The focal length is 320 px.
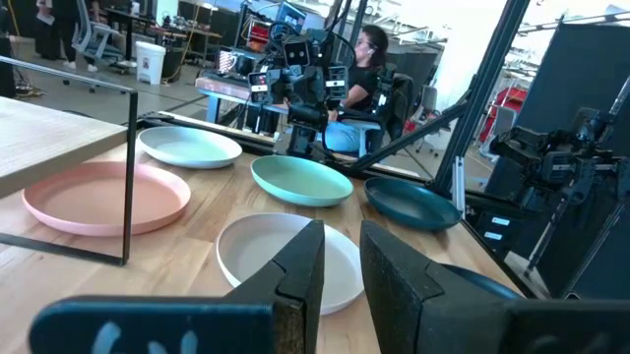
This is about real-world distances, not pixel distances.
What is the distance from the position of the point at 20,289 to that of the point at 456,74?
437.7cm

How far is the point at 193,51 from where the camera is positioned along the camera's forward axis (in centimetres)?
505.2

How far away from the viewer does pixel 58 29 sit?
169.55 inches

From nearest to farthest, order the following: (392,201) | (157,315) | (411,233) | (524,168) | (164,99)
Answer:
(157,315)
(411,233)
(392,201)
(524,168)
(164,99)

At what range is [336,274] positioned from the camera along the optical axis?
0.397 meters

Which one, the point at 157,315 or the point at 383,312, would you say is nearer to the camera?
the point at 157,315

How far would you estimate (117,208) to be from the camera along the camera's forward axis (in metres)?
0.417

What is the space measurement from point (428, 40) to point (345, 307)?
4.354 m

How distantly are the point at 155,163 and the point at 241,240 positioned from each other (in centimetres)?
27.1

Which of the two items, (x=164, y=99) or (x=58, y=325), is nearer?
(x=58, y=325)

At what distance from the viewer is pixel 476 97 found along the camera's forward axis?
0.744 metres

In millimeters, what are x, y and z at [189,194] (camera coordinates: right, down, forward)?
(-186, 21, 465)

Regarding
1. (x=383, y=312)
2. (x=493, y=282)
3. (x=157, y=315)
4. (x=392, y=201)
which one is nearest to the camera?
(x=157, y=315)

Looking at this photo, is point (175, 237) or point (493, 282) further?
point (493, 282)

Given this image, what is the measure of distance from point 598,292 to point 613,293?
0.321 ft

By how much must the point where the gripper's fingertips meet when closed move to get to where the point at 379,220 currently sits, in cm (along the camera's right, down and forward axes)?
(10.4, 5.6, 47.3)

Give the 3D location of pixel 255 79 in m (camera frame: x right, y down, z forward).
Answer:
(-0.116, -0.190, 0.601)

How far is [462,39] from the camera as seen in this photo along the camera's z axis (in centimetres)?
382.7

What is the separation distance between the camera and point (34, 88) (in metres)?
3.653

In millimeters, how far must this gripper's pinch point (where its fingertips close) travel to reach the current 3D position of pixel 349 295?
278

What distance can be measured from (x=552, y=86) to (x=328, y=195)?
2.368m

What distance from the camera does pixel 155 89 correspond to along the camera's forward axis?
472.9 centimetres

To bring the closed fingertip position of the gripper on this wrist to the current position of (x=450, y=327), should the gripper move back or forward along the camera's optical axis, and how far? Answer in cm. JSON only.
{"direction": "back", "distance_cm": 5.9}

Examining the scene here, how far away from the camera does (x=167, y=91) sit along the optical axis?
479.3 cm

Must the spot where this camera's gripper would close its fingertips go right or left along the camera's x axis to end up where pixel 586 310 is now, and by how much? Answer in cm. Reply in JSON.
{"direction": "right", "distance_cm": 2.1}

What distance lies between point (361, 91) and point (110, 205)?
5.194 feet

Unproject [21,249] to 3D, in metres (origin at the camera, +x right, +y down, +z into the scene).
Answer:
(-0.295, 0.069, 0.314)
